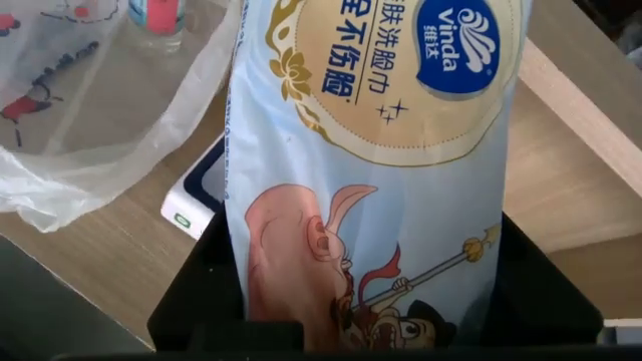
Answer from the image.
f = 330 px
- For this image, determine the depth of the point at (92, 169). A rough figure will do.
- 26 centimetres
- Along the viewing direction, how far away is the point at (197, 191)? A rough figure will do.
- 30 centimetres
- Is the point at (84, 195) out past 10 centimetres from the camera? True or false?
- True
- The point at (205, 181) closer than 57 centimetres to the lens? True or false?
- True
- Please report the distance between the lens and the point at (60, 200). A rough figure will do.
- 27 centimetres
